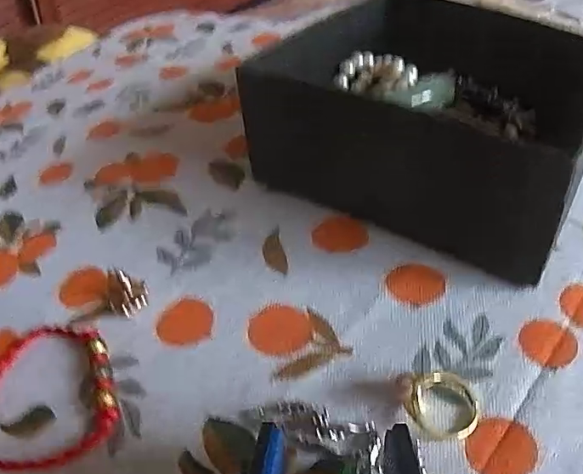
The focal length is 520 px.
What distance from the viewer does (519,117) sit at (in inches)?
8.88

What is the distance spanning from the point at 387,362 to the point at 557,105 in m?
0.164

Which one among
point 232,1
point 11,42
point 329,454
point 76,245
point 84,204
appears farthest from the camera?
point 232,1

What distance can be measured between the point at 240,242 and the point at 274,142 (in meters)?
0.041

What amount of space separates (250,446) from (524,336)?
94 millimetres

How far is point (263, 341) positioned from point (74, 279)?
0.280ft

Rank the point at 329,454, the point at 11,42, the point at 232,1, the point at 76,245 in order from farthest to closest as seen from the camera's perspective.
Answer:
the point at 232,1 → the point at 11,42 → the point at 76,245 → the point at 329,454

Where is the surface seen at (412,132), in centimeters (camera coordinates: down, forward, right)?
(-3.4, 16.0, 3.7)

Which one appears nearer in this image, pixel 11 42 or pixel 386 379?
pixel 386 379

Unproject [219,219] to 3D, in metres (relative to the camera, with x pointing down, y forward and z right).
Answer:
(-0.007, 0.211, -0.029)

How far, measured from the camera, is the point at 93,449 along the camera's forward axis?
0.141 metres

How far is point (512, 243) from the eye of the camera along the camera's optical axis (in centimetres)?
16.1

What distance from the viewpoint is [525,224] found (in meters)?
0.153

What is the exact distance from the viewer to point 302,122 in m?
0.187

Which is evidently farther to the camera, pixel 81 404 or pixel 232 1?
pixel 232 1

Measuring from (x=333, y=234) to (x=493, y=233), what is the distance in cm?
6.1

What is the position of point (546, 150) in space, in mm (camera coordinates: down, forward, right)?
(-26, 134, 71)

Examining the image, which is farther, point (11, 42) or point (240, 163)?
point (11, 42)

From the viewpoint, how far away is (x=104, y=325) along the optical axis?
17.6cm

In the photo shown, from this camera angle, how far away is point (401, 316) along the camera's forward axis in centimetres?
16.7

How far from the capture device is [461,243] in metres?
0.176

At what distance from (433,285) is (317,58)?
118 mm

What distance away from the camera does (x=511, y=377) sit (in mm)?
145
